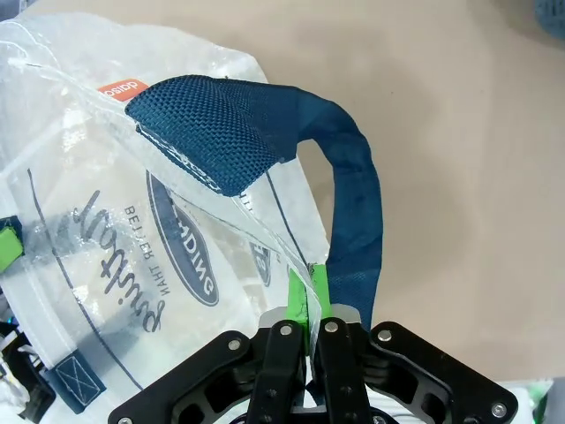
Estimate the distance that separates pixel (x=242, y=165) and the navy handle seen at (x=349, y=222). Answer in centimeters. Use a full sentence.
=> As the crow flies, pixel (x=242, y=165) to the navy handle seen at (x=349, y=222) is 8.5 cm.
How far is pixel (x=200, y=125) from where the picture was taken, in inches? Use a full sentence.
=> From where the picture was taken, pixel (x=200, y=125) is about 4.0 in away.
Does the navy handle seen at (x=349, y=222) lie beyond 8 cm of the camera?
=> yep
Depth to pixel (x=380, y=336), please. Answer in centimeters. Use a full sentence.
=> Pixel (x=380, y=336) lies at roughly 9.6 cm from the camera.
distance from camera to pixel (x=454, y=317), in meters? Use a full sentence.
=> In camera coordinates, pixel (x=454, y=317) has a depth of 0.318 m.
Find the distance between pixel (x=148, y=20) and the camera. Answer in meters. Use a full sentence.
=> In camera coordinates, pixel (x=148, y=20) has a depth of 0.348 m.
